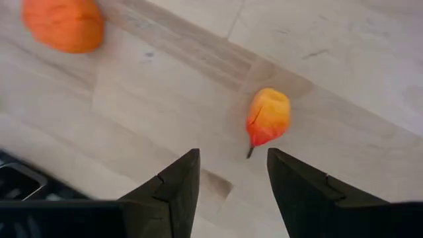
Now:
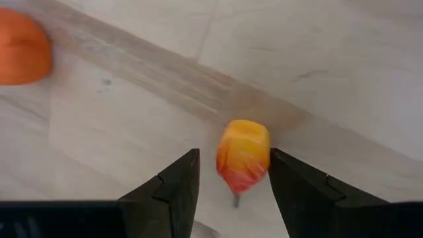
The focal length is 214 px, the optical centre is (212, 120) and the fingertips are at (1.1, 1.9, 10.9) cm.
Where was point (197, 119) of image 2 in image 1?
[224, 88]
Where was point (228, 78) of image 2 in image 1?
[251, 54]
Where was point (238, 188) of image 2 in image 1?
[258, 142]
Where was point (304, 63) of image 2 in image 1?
[313, 45]
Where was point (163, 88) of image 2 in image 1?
[197, 61]
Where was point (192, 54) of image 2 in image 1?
[224, 33]
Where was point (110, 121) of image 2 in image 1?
[149, 88]
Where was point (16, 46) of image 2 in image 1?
[83, 20]
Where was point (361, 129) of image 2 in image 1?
[354, 99]
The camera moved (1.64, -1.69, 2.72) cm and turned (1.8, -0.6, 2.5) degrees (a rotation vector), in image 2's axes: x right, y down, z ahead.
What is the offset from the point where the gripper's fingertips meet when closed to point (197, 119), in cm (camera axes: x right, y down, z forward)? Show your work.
Match in image 1: (224, 88)
Lens distortion: small
Corrected for the turn = (224, 88) rotated by (-1.8, 0.6, -2.5) degrees = (225, 94)
Parallax in x = 225 - 197 = 28 px
Pixels from centre = 225 - 212 = 13 px
Depth = (focal length * move right - pixels from centre * move ahead) / parallax = (214 * 1.64 - 13 * 2.72) / 28 = (350.96 - 35.36) / 28 = 315.6 / 28 = 11.3 cm
Right of the camera = (x - centre x) * depth / focal length = (197 - 212) * 11.3 / 214 = -0.8 cm
Down from the camera = (y - centre y) * depth / focal length = (119 - 120) * 11.3 / 214 = -0.1 cm
Offset = (right, down, depth) - fingertips = (-0.8, -0.1, 11.3) - (1.1, 1.9, 10.9) = (-1.9, -2.0, 0.4) cm
Between the fingers? maybe
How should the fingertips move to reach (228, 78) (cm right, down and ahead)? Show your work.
Match in image 1: (251, 54)
Lens distortion: small
Corrected for the turn = (251, 54) rotated by (-1.8, 0.6, -2.5) degrees = (250, 60)
Parallax in x = 250 - 228 = 22 px
Pixels from centre = 250 - 212 = 38 px
Depth = (focal length * move right - pixels from centre * move ahead) / parallax = (214 * 1.64 - 38 * 2.72) / 22 = (350.96 - 103.36) / 22 = 247.6 / 22 = 11.3 cm
Right of the camera = (x - centre x) * depth / focal length = (228 - 212) * 11.3 / 214 = 0.8 cm
Down from the camera = (y - centre y) * depth / focal length = (78 - 120) * 11.3 / 214 = -2.2 cm
Offset = (right, down, depth) - fingertips = (0.8, -2.2, 11.3) - (1.1, 1.9, 10.9) = (-0.3, -4.1, 0.4) cm
Between the fingers? no
